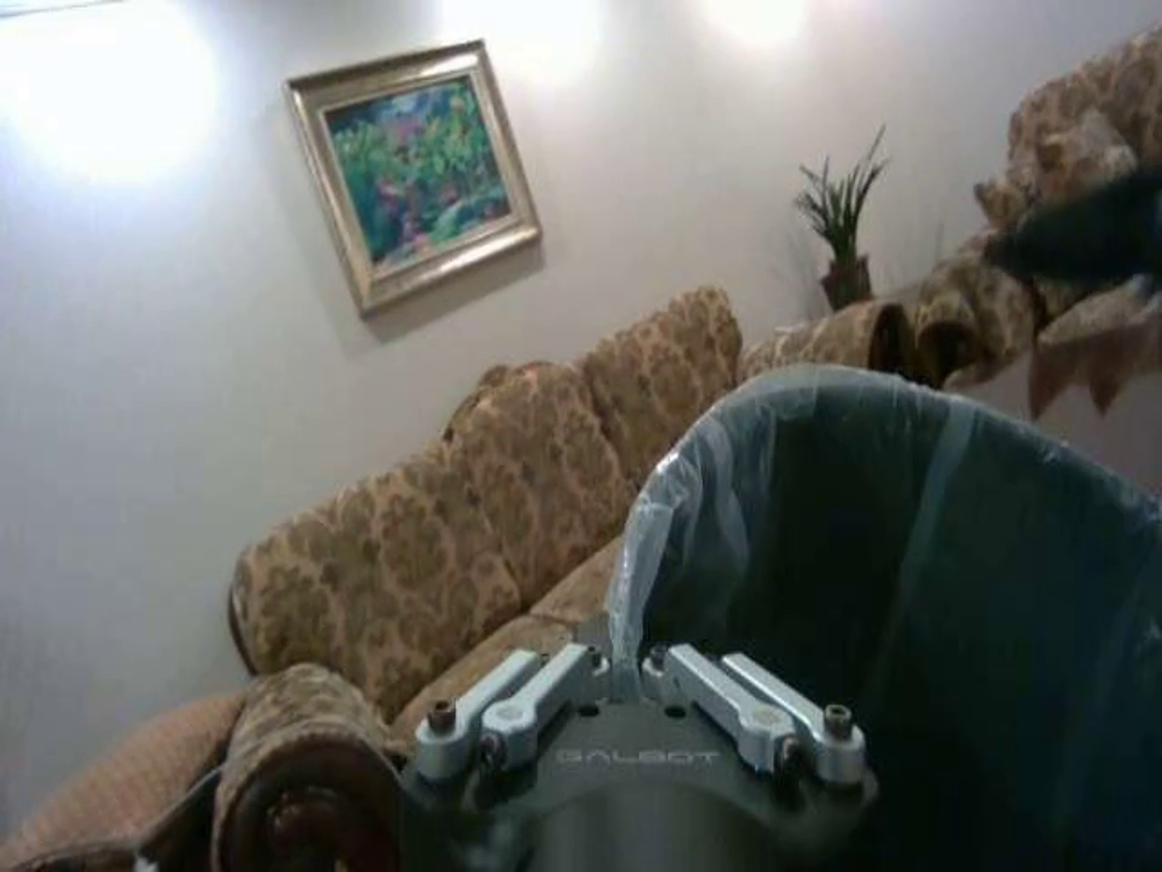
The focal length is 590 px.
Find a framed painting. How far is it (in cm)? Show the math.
Location: (413, 158)
Edges: (323, 199), (513, 141)
Size in pixels = sqrt((513 - 323)^2 + (199 - 141)^2) = 199 px
Physical size: about 77.4 cm
Distance = focal length * physical size / size in pixels = 590 * 77.4 / 199 = 229.5 cm
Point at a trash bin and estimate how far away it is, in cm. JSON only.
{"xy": [917, 558], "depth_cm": 31.2}
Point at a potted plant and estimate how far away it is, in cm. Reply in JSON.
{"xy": [832, 200], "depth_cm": 311.9}
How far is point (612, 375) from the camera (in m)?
2.270
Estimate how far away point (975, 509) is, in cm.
29.8
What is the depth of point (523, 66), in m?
2.553
